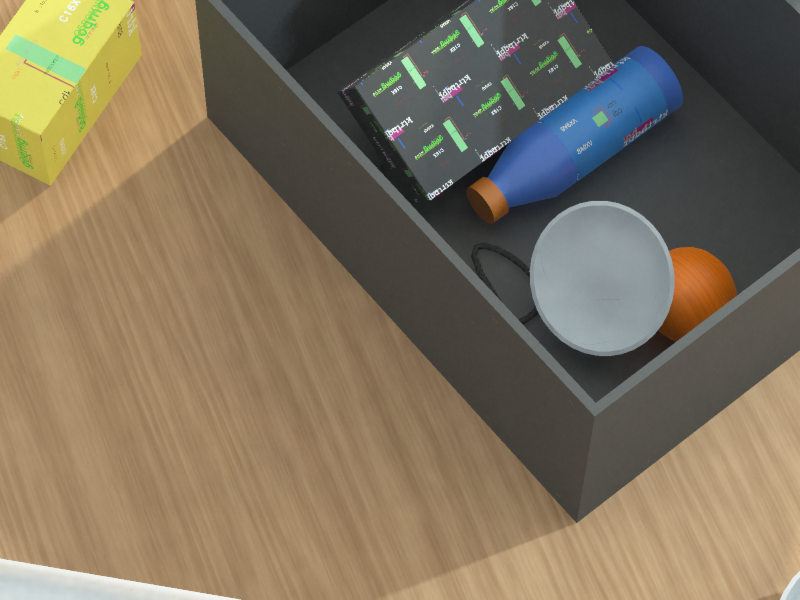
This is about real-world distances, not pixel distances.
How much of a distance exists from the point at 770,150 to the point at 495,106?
20.6 centimetres

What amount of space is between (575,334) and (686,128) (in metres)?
0.195

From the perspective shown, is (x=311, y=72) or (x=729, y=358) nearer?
(x=729, y=358)

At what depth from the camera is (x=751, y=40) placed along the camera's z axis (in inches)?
75.16

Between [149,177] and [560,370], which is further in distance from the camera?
[149,177]

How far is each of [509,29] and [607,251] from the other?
17.2cm

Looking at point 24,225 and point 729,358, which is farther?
point 24,225

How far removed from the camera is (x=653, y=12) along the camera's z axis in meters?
2.007

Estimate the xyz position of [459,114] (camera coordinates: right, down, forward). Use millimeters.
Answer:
(41, -126, 1912)

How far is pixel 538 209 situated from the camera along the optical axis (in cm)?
195.5

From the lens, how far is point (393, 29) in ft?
6.628

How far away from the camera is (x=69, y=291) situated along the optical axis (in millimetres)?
1926

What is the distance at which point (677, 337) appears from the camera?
187.8 centimetres

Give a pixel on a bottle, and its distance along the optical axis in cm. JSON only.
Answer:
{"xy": [579, 134], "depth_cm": 192.5}

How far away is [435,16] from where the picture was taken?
79.75 inches

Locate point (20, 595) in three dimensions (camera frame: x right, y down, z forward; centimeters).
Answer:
(-18.1, 14.1, 133.9)

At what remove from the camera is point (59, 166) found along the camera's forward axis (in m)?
1.961

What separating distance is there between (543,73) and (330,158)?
0.635 ft
